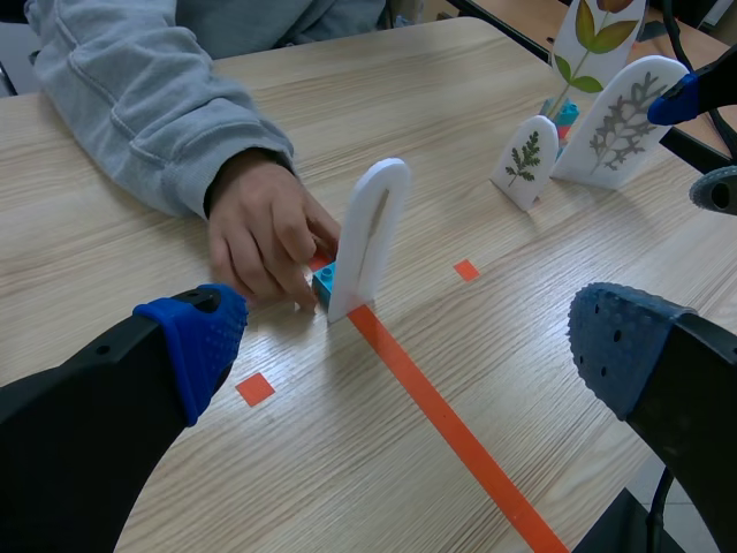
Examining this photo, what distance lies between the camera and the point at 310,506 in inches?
11.05

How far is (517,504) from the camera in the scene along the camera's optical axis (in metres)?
0.31

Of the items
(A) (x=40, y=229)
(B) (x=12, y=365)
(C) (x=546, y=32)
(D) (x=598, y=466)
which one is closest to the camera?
(B) (x=12, y=365)

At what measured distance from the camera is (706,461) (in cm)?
7.3

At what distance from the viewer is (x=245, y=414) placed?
0.31 metres

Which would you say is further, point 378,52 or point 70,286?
point 378,52

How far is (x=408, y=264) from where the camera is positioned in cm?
41.3

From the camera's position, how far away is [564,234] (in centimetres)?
47.9

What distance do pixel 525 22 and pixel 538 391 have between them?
2.345 ft

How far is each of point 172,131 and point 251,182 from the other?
0.251 ft

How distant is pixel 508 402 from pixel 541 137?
254mm

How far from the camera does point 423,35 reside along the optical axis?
0.69 meters

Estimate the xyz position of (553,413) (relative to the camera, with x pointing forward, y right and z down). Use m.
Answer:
(0.352, 0.141, 0.099)

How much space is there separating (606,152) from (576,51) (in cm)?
12.2

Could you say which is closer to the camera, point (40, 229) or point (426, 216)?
point (40, 229)

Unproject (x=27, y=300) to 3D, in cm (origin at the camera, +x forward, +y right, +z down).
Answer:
(32.4, -25.0, 1.0)

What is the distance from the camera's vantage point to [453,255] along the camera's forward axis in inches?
16.94

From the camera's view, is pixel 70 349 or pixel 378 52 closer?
pixel 70 349

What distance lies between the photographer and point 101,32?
38.5cm

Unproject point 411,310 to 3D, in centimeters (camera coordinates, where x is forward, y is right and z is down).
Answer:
(38.4, 3.3, 2.0)

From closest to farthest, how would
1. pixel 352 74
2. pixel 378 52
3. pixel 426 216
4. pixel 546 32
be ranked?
pixel 426 216 < pixel 352 74 < pixel 378 52 < pixel 546 32

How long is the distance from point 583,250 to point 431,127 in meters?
0.23

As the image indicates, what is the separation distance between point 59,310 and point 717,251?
0.65m
